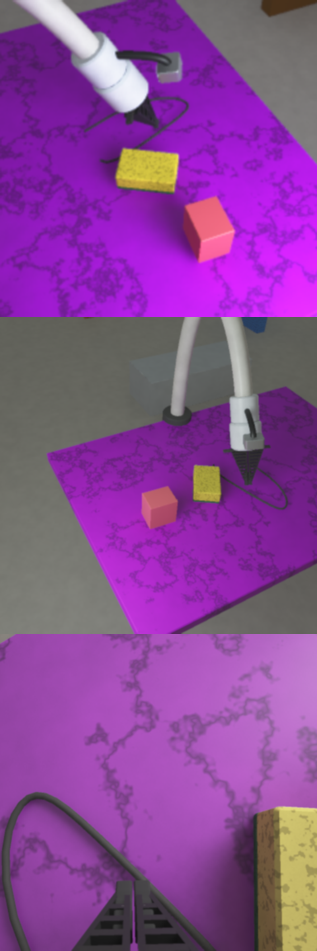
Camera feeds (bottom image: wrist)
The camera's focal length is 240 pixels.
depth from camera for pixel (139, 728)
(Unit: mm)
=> 178
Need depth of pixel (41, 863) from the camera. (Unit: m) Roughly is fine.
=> 0.16
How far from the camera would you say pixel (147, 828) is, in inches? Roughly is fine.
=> 6
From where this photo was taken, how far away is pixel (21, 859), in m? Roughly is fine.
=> 0.16
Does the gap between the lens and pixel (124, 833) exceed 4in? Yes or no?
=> yes
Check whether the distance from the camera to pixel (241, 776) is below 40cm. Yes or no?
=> yes
